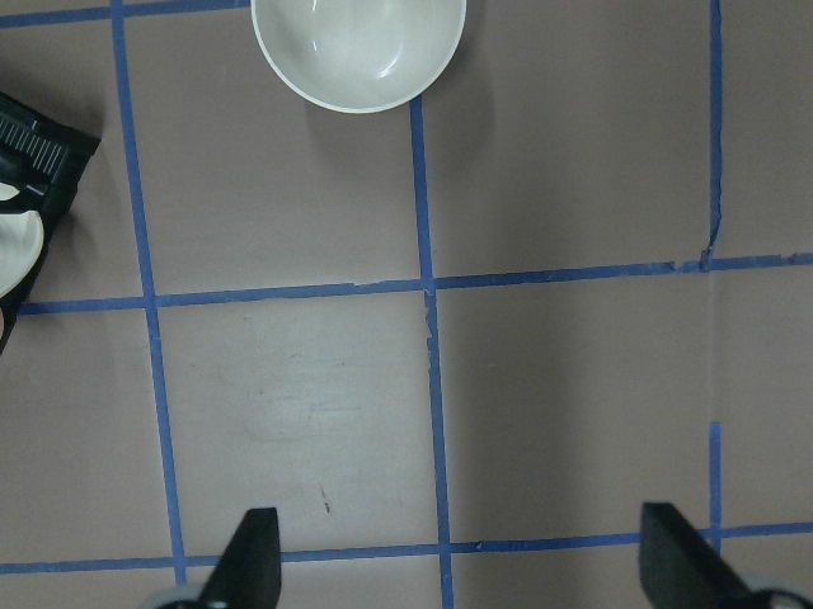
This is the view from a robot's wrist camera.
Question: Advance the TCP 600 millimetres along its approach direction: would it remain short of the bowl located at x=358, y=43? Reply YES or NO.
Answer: NO

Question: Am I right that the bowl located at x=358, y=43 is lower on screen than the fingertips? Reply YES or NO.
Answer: NO

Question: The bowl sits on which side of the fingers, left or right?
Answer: left

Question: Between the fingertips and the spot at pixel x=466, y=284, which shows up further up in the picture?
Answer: the spot at pixel x=466, y=284

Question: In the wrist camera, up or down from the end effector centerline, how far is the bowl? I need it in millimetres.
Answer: up: 231 millimetres

